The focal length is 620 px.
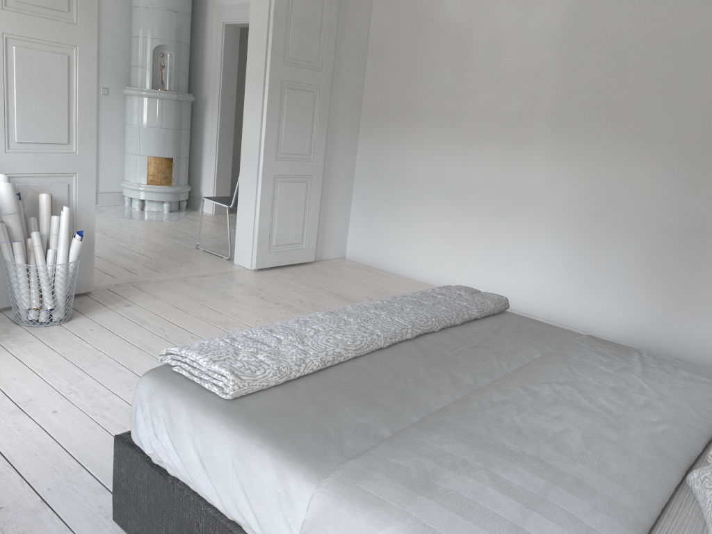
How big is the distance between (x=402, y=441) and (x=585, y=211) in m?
3.33

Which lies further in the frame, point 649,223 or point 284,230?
point 284,230

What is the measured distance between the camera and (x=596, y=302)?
4.28 meters

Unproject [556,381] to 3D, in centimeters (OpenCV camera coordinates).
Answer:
(55, 32, 169)

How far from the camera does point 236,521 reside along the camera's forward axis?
4.66ft

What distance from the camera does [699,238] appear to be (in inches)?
150

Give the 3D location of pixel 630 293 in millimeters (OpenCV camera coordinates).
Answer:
(1832, 193, 4119)

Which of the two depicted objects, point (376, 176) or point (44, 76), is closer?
point (44, 76)

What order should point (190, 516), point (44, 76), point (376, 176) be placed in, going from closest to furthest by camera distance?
1. point (190, 516)
2. point (44, 76)
3. point (376, 176)

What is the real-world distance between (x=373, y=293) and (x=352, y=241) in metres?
1.14

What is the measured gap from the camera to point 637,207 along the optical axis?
403 centimetres

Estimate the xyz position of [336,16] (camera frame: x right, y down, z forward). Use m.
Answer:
(-0.16, -1.98, 4.92)

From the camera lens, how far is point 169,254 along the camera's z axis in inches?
204

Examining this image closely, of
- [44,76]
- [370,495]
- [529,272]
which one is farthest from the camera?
[529,272]

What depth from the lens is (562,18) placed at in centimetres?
423

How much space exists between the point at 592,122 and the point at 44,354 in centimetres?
360

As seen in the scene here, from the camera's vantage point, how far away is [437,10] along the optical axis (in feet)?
16.0

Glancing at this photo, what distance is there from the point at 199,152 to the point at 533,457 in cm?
662

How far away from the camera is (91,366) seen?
2.90m

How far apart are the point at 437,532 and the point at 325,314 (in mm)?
1047

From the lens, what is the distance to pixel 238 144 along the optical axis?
8306 millimetres

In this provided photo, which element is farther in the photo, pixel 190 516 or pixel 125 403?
pixel 125 403

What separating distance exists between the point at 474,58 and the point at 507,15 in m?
0.38
